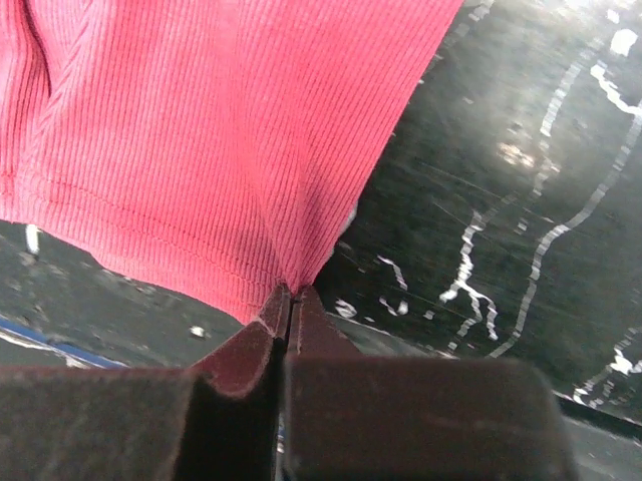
Question: Tell me the distance from the viewpoint to point column 101, row 95. Give it in centimeters. Roughly is fine. Reply in plain English.
Answer: Maybe 12 centimeters.

Question: does the camera sit more than 6 centimeters from the ribbed cloth at column 172, row 130
Return a boolean.
Answer: true

Question: From this vantage point, how far off is point column 322, row 205? Give it in centimeters. Roughly is fine. Reply in plain English.
Answer: The camera is 13 centimeters from point column 322, row 205.

